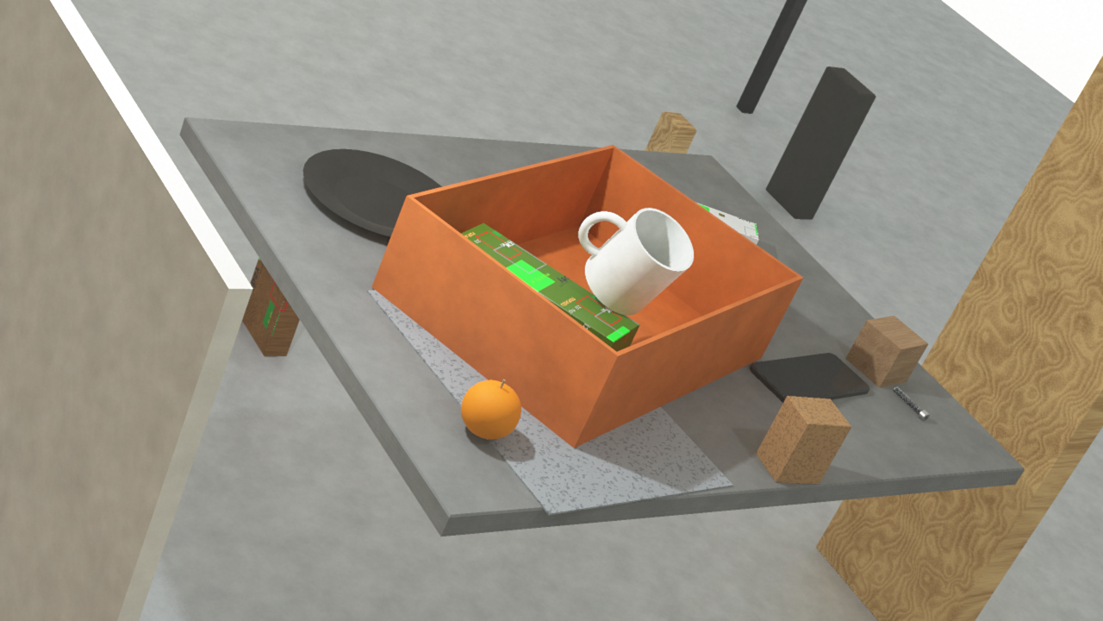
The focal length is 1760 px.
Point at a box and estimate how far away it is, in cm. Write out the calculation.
Location: (803, 440)
Opposite edges: (779, 481), (826, 398)
Apparent size = √((826 - 779)² + (481 - 398)²) = 95 px
True size ≈ 10.4 cm
Distance from the camera = focal length · true size / apparent size = 1760 · 10.4 / 95 = 192.7 cm
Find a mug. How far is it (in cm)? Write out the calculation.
Location: (630, 264)
Opposite edges: (589, 285), (668, 215)
Apparent size = √((668 - 589)² + (285 - 215)²) = 106 px
True size ≈ 11.6 cm
Distance from the camera = focal length · true size / apparent size = 1760 · 11.6 / 106 = 192.6 cm
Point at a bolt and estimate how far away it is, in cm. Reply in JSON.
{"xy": [912, 404], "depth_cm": 216.0}
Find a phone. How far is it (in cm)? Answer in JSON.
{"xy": [809, 377], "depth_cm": 211.9}
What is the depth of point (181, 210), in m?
1.39
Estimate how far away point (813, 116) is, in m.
4.73
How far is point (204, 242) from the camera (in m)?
1.36
